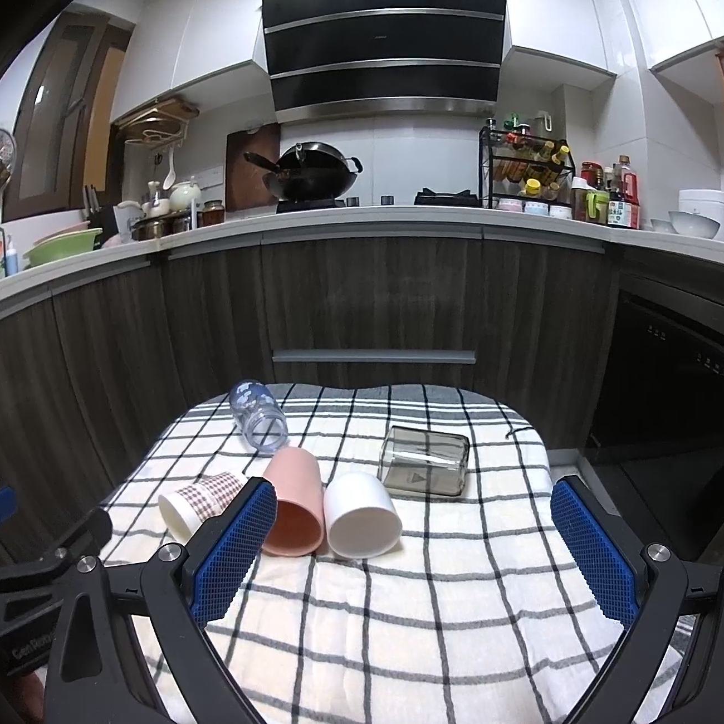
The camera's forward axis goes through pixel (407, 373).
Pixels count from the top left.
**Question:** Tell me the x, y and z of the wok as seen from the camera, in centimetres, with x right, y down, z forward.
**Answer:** [-31.0, -62.8, 86.5]

